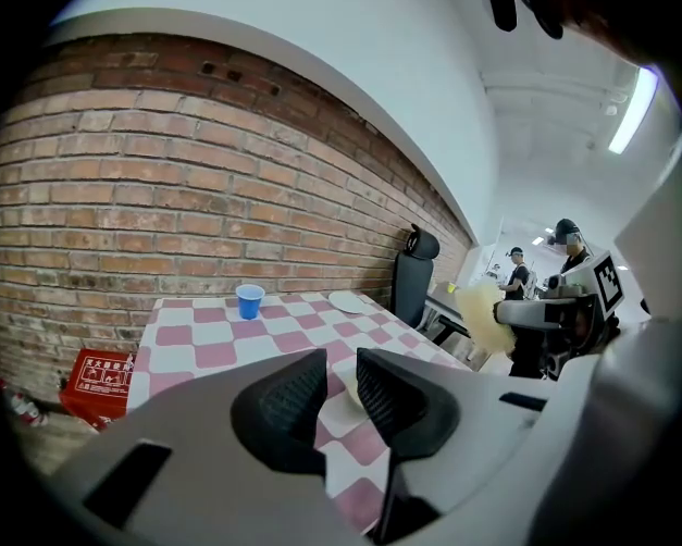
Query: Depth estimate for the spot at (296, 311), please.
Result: 21.2 in
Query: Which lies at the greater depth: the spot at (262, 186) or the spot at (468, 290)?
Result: The spot at (262, 186)
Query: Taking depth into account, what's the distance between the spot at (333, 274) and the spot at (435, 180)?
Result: 30.5 in
